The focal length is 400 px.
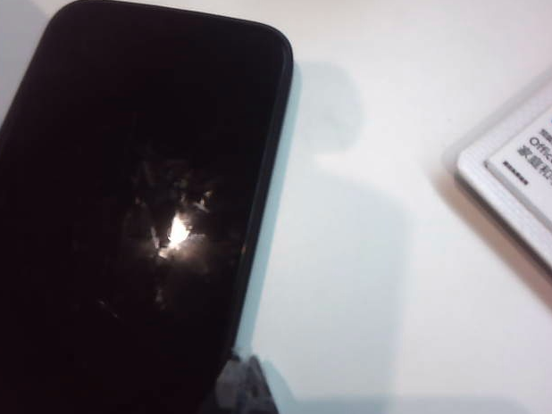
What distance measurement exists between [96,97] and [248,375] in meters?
0.091

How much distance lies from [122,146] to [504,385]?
120 mm

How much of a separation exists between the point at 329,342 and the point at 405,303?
0.023m

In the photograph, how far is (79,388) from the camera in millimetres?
100

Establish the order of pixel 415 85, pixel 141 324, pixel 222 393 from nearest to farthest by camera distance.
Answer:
1. pixel 222 393
2. pixel 141 324
3. pixel 415 85

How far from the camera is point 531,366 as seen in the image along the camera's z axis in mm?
103

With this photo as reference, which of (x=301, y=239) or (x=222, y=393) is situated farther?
(x=301, y=239)

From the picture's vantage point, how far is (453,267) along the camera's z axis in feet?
0.364

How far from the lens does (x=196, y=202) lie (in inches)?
4.40

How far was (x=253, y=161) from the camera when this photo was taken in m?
0.114

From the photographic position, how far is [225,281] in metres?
0.105

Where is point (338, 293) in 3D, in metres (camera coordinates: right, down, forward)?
(0.017, 0.024, 0.112)

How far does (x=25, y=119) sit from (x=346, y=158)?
3.82 inches

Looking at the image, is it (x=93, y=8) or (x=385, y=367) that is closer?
(x=385, y=367)

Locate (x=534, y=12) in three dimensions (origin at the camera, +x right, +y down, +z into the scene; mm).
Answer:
(84, -64, 131)

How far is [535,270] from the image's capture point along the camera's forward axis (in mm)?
109

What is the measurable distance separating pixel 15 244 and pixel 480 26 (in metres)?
0.155

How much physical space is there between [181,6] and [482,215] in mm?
119

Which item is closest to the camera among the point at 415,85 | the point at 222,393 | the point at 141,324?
the point at 222,393

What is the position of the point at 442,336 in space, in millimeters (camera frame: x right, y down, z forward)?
(44, 34, 107)

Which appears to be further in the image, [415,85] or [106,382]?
[415,85]

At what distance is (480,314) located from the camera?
10.7 cm

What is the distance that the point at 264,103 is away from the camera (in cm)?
11.9
